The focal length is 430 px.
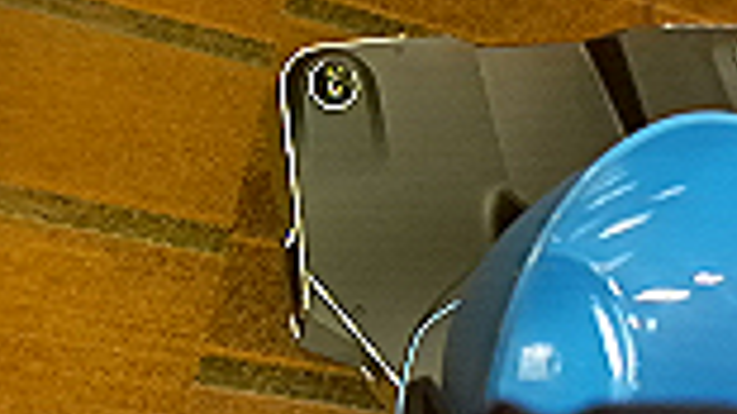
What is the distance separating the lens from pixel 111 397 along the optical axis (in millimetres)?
646

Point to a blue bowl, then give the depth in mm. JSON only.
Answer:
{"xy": [630, 297], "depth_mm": 178}

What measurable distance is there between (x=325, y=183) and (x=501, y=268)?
312 mm

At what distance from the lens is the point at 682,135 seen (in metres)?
0.137

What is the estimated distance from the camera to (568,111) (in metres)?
0.528

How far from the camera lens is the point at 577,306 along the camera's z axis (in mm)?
175

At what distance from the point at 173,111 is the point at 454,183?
1.661ft

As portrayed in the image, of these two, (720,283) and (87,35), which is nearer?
(720,283)

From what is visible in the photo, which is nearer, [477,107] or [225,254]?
[477,107]

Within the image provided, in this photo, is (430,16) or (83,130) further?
(430,16)

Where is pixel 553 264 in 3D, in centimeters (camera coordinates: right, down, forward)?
(7.4, 2.3, 17.4)

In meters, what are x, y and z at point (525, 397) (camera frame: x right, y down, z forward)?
(0.059, 0.072, 0.163)

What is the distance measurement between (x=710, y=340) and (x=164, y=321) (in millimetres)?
687

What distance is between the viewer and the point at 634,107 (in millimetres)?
520

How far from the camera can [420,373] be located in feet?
1.242

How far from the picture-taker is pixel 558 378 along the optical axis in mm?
167

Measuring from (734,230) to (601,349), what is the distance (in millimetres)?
65

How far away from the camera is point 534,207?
0.445ft
